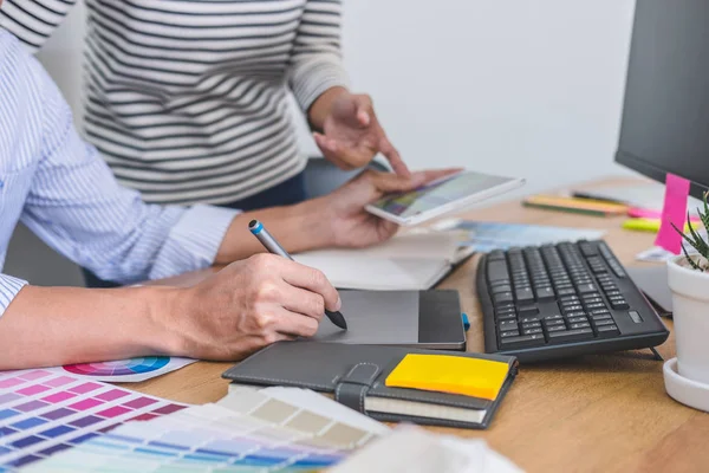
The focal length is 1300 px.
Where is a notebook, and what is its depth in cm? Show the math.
Location: (371, 382)
Edges: (227, 370), (499, 401)
Apparent size = √((499 − 227)² + (401 − 370)²) = 274 px
Physical size ≈ 21.8 cm
Depth = focal length × physical size / apparent size = 1300 × 21.8 / 274 = 103.4 cm
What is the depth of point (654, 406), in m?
1.026
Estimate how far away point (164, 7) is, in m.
1.526
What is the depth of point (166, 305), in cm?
114.1
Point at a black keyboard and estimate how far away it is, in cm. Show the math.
Location: (563, 303)
Edges: (477, 291), (659, 319)
Apparent size = √((659 − 477)² + (319 − 291)²) = 184 px
Physical size ≈ 16.5 cm
Depth = focal length × physical size / apparent size = 1300 × 16.5 / 184 = 116.6 cm
